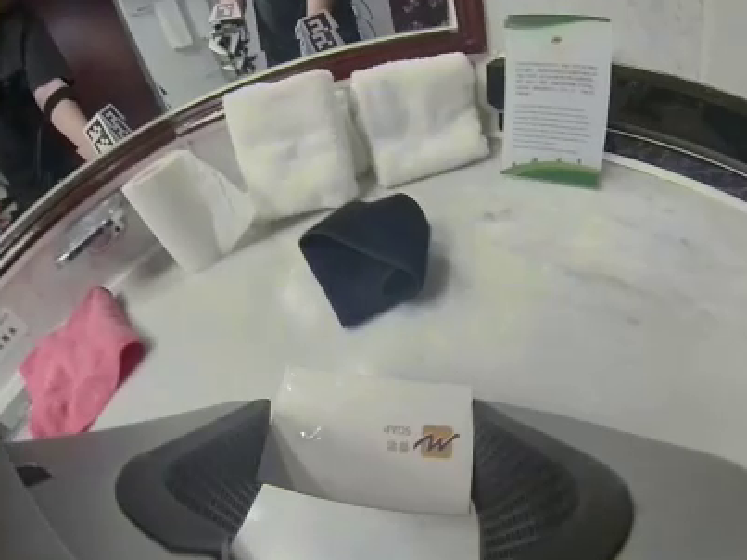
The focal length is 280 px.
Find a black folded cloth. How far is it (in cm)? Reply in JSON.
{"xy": [371, 251], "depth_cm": 16.4}
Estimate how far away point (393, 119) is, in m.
0.267
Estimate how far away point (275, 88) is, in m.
0.230
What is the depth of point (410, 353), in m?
0.148
